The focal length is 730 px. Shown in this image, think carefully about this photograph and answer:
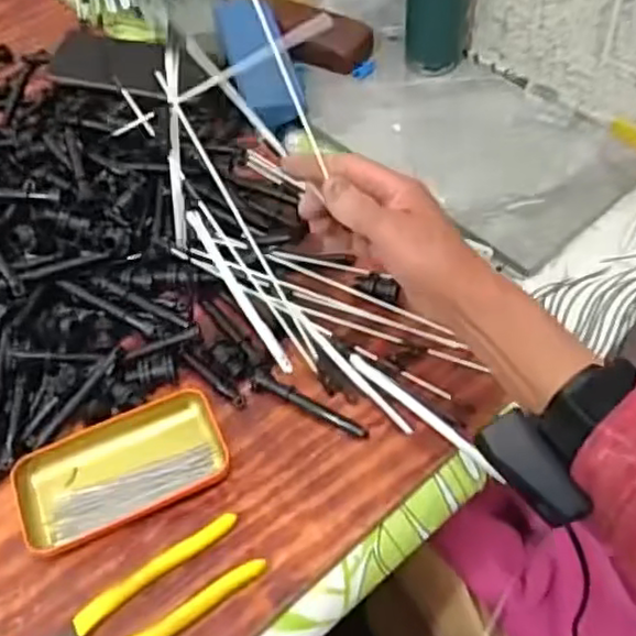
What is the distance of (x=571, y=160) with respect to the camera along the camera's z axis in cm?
69.5

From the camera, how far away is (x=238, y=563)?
0.479m

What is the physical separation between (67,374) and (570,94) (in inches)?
21.97

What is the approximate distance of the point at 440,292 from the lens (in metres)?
0.451

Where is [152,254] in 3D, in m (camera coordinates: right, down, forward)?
(-0.140, -0.053, 0.615)

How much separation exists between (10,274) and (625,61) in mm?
575

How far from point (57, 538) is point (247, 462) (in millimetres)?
139

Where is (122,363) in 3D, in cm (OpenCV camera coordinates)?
(-14.8, 3.5, 55.1)

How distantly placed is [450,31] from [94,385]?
52.0 cm

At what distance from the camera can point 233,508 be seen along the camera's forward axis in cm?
50.5

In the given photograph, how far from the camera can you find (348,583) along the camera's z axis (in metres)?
0.489

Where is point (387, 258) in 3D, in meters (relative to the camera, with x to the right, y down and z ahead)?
(0.045, -0.038, 0.468)

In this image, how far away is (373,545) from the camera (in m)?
0.502

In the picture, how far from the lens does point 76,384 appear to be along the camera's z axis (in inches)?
21.76

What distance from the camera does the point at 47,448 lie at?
532mm

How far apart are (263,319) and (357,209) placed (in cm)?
13.1

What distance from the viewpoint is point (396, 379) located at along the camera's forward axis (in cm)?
54.9
